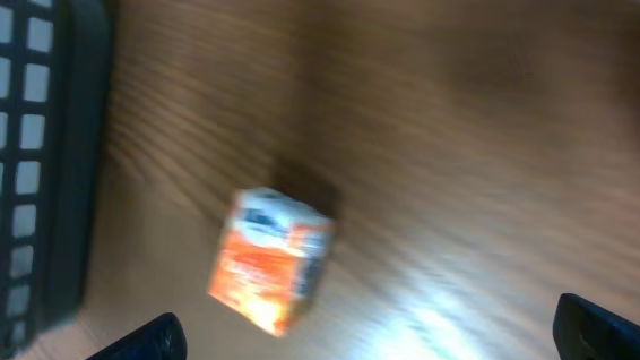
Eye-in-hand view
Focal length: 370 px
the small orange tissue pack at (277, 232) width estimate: 61 mm.
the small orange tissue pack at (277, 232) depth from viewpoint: 206 mm.
